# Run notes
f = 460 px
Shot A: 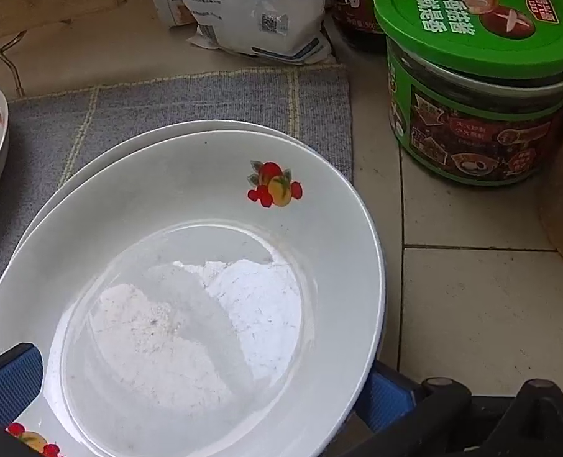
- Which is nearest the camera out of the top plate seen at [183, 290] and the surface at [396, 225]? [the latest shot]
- the top plate seen at [183, 290]
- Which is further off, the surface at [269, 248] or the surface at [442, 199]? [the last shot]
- the surface at [442, 199]
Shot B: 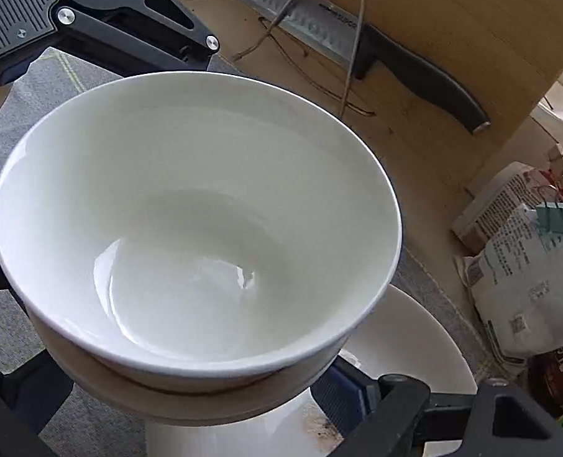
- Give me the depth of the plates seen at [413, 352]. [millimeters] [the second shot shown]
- about 235 millimeters
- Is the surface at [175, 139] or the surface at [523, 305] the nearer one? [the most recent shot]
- the surface at [175, 139]
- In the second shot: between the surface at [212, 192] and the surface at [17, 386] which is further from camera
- the surface at [212, 192]
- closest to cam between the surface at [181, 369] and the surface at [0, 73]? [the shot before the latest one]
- the surface at [181, 369]
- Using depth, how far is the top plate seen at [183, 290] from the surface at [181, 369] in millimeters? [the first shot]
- about 32 millimeters
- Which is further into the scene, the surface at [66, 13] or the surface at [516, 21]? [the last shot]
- the surface at [516, 21]
